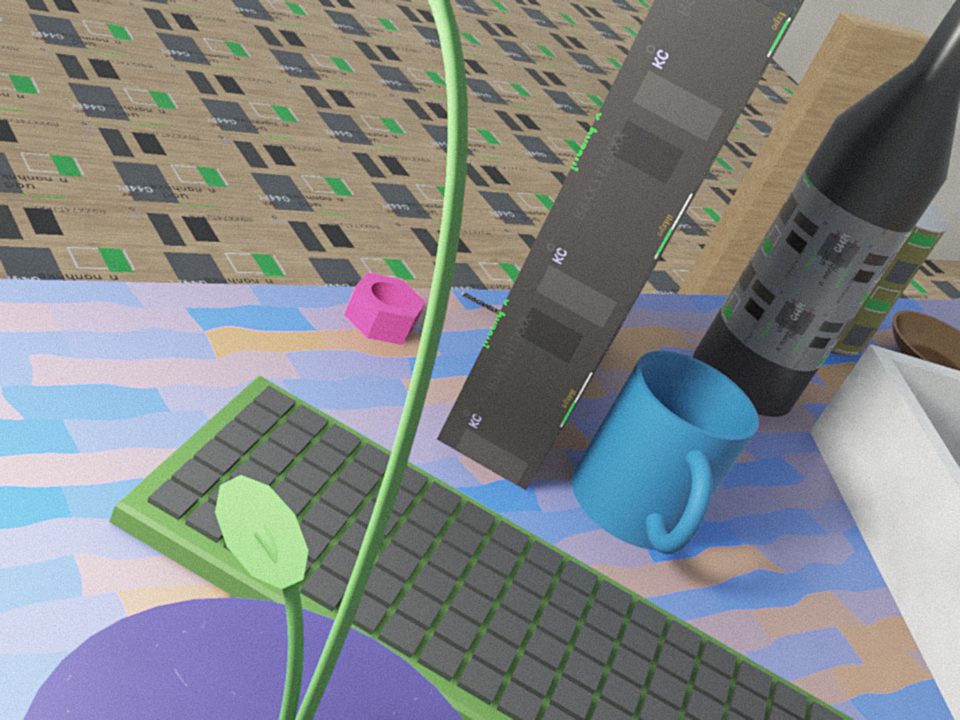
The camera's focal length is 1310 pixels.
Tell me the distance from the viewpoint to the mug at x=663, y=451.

0.660 m.

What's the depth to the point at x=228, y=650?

0.369 m.

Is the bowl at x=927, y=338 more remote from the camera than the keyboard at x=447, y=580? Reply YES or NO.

YES.

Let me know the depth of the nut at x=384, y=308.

0.741 m.

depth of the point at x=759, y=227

2.297 m.

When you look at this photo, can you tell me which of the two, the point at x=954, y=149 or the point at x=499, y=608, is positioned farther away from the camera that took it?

The point at x=954, y=149.

